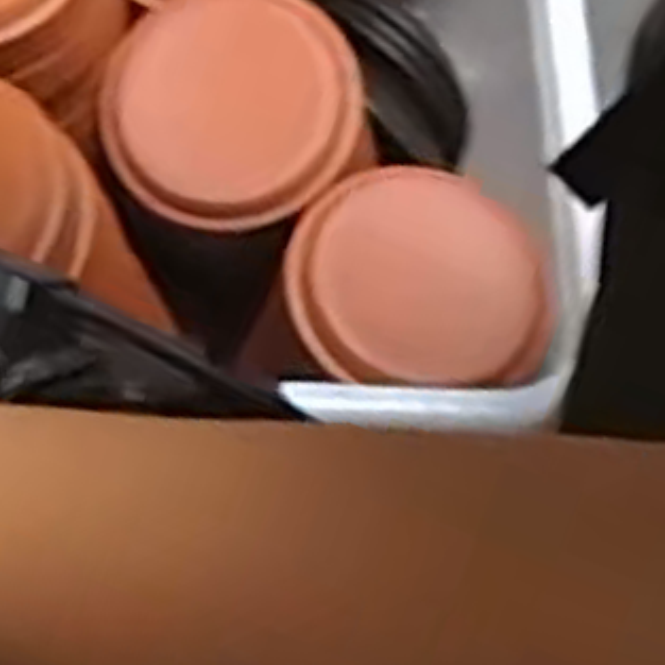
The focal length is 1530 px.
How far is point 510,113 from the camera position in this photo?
121.3 cm

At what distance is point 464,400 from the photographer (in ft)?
2.991

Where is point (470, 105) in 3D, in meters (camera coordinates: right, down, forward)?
(0.110, -0.181, 1.228)

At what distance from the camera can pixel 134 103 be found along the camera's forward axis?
3.258 ft

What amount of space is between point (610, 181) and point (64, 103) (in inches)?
19.08

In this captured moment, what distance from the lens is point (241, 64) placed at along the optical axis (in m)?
0.998

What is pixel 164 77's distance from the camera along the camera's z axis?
0.996 meters

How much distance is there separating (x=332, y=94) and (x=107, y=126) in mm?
148

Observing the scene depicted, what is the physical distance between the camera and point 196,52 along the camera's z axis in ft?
3.285

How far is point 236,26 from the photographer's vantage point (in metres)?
1.010

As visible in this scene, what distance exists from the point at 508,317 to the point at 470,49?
1.078 feet

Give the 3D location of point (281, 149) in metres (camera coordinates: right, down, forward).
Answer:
(-0.033, -0.118, 0.984)

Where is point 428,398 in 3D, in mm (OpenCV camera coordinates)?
(57, 39, 917)

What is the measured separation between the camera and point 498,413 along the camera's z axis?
2.983ft

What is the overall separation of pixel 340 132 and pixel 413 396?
187mm

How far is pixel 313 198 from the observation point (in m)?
0.985
